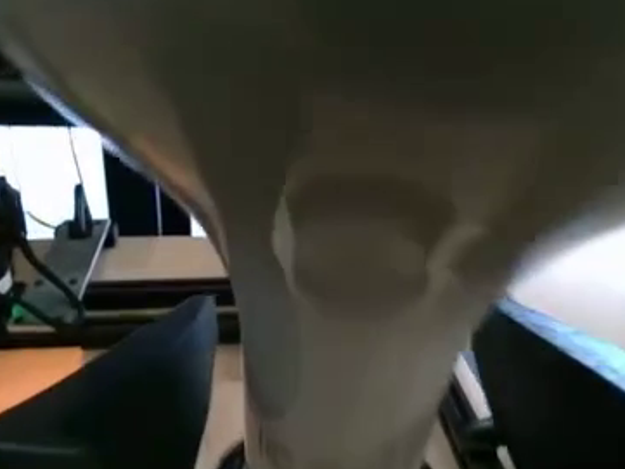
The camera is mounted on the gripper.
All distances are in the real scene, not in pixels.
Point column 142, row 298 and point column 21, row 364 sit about 0.108 m from each other.
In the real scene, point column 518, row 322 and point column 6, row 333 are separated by 0.448 m, point to point.
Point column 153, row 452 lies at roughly 0.072 m from the camera.
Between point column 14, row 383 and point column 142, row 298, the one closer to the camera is point column 14, row 383.
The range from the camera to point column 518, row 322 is 0.090 m.
